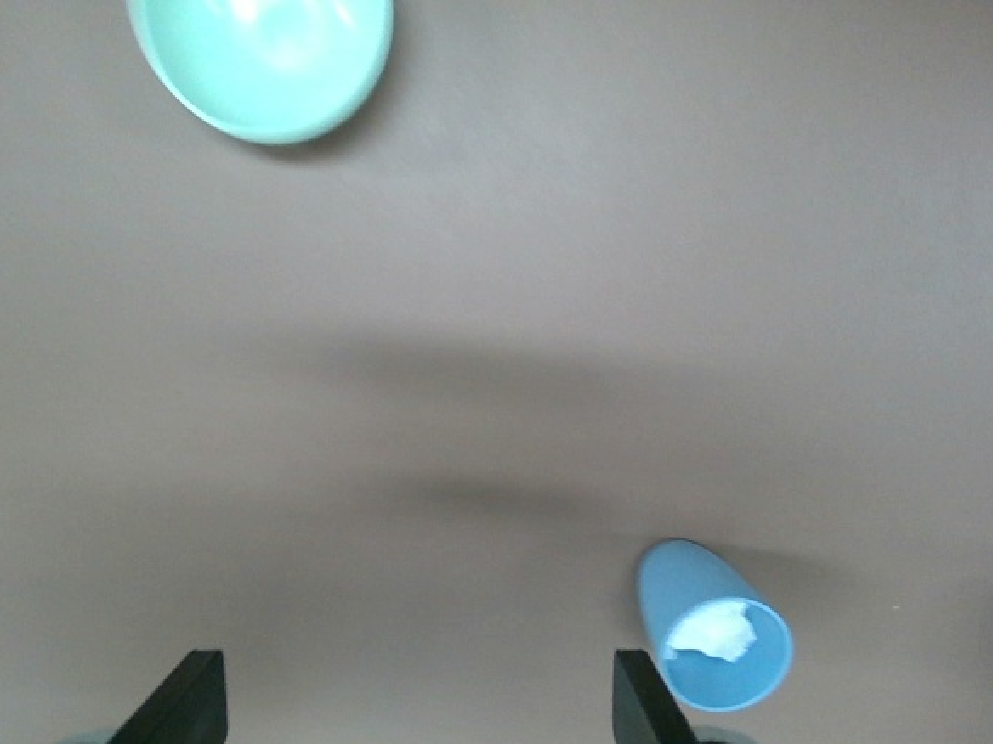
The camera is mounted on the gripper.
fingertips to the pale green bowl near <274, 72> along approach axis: 253 mm
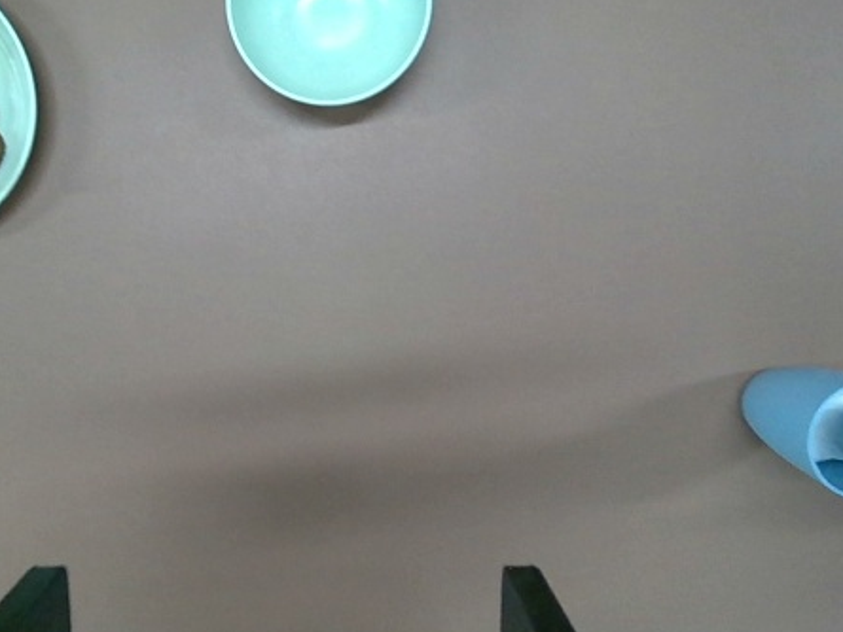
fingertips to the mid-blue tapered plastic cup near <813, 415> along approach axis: 303 mm
